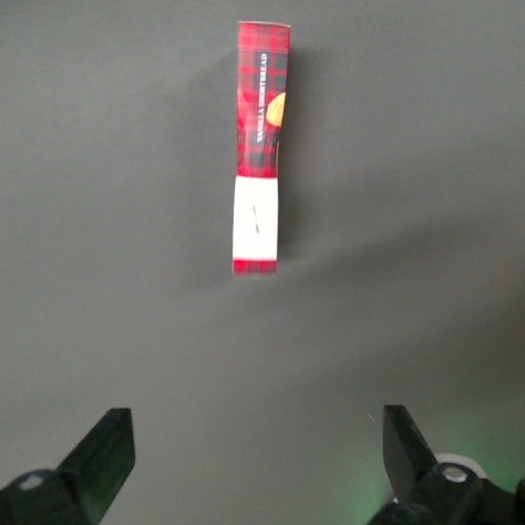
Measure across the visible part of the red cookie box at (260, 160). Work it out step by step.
Actual size ≈ 20.7 cm
Edge pixels: (258, 273), (264, 22)
Size in pixels = √((264 − 258)² + (273 − 22)²) = 251 px
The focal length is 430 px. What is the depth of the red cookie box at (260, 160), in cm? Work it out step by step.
Depth = focal length × actual size / size in pixels = 430 × 20.7 / 251 = 35.5 cm
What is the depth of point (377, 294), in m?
0.514
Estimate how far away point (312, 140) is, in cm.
45.3
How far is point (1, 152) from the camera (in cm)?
44.1
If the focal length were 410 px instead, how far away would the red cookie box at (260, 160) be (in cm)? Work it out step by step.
Depth = focal length × actual size / size in pixels = 410 × 20.7 / 251 = 33.8 cm
